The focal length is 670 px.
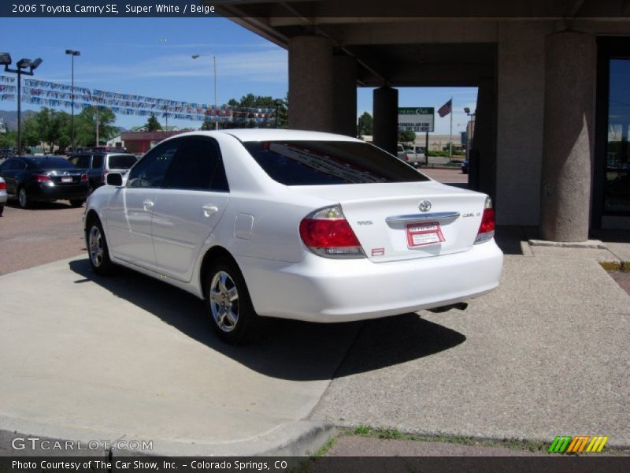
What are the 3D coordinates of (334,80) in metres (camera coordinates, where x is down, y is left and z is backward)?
(-3.83, -0.48, -16.62)

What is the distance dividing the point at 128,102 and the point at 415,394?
51543 mm

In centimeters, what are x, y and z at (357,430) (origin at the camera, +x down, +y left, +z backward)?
(115, -26, -403)

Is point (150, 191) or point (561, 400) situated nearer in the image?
point (561, 400)

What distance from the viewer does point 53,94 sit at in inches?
1960

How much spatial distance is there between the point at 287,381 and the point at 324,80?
778cm

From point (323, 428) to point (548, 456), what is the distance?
4.14ft

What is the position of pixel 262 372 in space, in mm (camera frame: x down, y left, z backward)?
(1006, 388, -4996)

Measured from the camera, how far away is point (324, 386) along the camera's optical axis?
4762mm

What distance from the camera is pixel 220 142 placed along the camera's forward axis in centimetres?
587

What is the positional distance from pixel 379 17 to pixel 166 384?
850 centimetres

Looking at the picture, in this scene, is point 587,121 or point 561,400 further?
point 587,121

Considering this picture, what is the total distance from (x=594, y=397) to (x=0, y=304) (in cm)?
543

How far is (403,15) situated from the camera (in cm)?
1112

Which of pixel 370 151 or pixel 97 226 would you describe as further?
pixel 97 226

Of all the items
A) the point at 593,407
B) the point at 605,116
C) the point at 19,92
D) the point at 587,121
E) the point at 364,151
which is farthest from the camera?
the point at 19,92

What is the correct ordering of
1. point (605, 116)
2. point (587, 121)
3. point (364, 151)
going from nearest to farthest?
point (364, 151) → point (587, 121) → point (605, 116)

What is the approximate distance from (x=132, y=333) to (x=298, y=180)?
200 cm

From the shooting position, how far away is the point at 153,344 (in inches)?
219

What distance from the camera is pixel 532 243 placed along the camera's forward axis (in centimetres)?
984

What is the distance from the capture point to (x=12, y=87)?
47.9m

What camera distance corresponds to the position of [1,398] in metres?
4.29

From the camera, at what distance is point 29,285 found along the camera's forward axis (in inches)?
294
